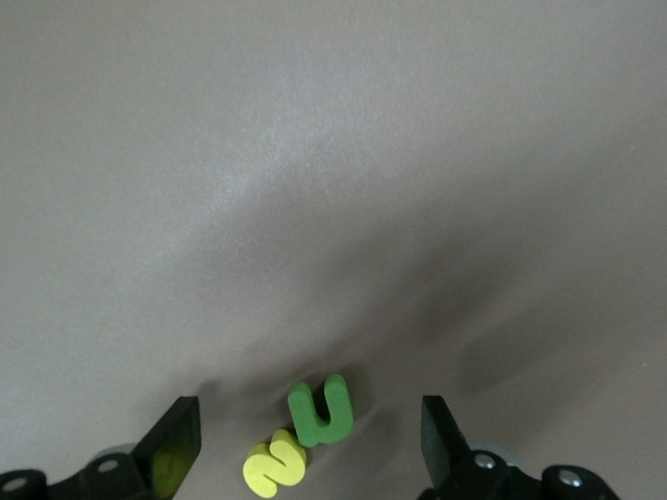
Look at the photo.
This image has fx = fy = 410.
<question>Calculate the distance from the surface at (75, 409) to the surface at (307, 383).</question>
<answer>Measured point to point, the surface at (75, 409) and the surface at (307, 383) are 9.7 centimeters apart.</answer>
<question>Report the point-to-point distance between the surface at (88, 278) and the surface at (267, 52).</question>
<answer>The surface at (88, 278) and the surface at (267, 52) are 11.2 centimeters apart.</answer>
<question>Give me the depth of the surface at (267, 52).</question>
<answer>In camera coordinates, the surface at (267, 52) has a depth of 14.9 centimeters.</answer>
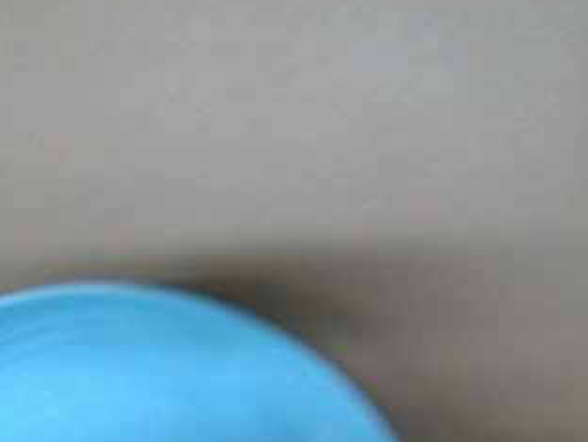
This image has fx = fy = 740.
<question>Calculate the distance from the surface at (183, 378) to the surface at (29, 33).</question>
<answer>Measured point to point, the surface at (183, 378) and the surface at (29, 33) are 11.6 centimeters apart.</answer>
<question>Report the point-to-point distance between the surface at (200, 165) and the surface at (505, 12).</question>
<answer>The surface at (200, 165) and the surface at (505, 12) are 10.1 centimeters apart.</answer>
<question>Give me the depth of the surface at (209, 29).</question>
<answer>In camera coordinates, the surface at (209, 29) has a depth of 22.6 centimeters.</answer>
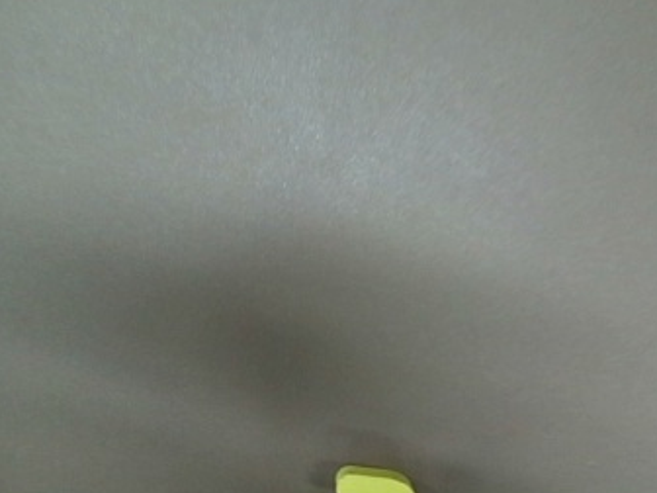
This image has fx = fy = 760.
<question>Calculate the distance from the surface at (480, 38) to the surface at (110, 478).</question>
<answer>Measured point to point, the surface at (480, 38) and the surface at (110, 478) are 16.3 centimeters apart.</answer>
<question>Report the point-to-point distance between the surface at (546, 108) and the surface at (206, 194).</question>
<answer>The surface at (546, 108) and the surface at (206, 194) are 9.9 centimeters apart.</answer>
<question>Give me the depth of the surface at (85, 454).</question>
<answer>In camera coordinates, the surface at (85, 454) has a depth of 21.8 centimeters.</answer>
